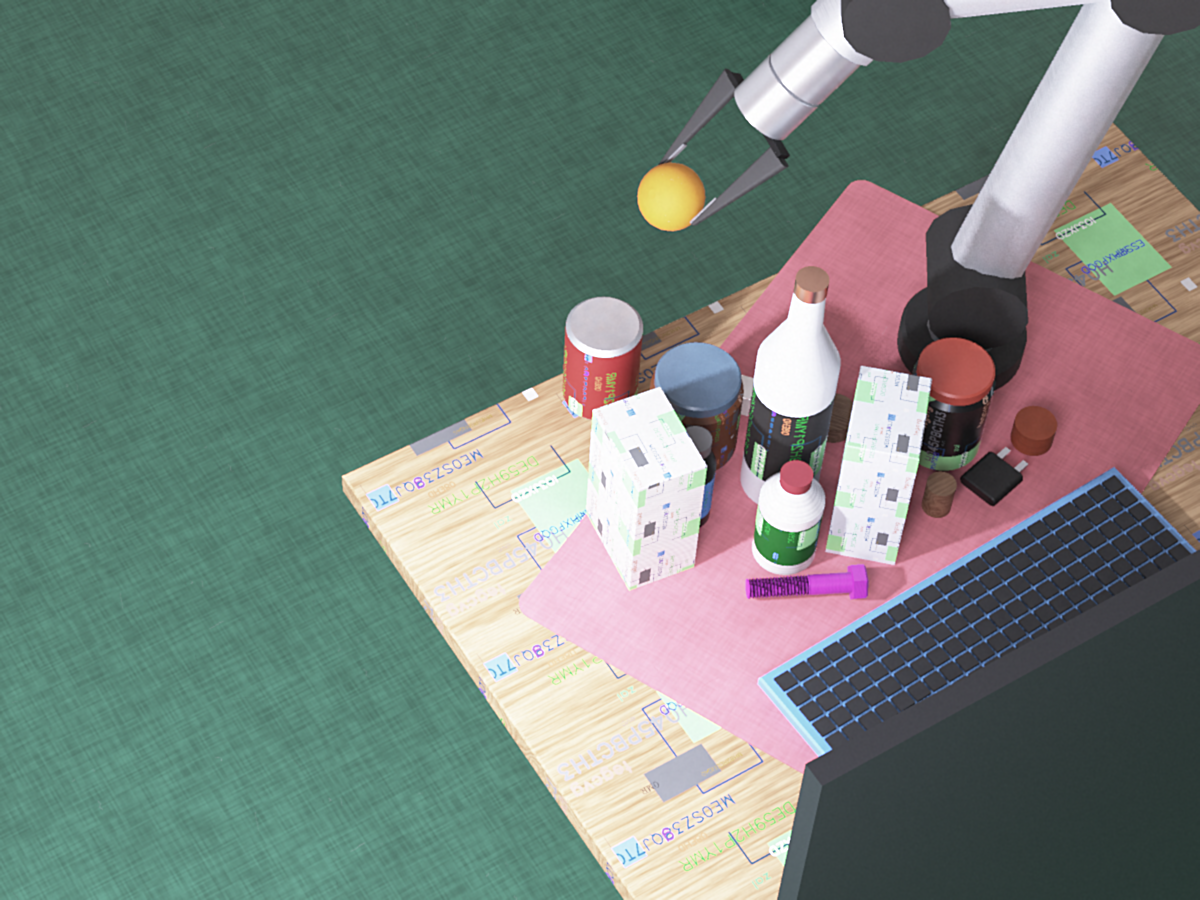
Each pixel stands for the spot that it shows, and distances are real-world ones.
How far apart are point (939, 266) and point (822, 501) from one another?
0.277 meters

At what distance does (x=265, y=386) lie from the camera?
11.470ft

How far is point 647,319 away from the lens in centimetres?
358.9

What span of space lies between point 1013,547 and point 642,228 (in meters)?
1.237

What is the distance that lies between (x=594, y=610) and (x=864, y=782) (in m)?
0.682

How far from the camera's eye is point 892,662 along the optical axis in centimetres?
247.7

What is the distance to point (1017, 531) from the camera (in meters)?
2.574

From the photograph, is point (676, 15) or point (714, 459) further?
point (676, 15)

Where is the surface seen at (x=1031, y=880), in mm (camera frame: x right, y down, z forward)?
(358, 357, 2245)

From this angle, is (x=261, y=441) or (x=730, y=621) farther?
(x=261, y=441)

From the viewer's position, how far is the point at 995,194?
2.508 meters

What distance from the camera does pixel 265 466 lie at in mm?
3421

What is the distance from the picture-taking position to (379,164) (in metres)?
3.731

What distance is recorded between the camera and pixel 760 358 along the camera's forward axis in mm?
2459

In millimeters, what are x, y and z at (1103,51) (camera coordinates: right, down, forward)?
(434, -344, 2331)

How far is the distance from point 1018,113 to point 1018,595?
1.462 metres

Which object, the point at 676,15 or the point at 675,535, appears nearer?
the point at 675,535
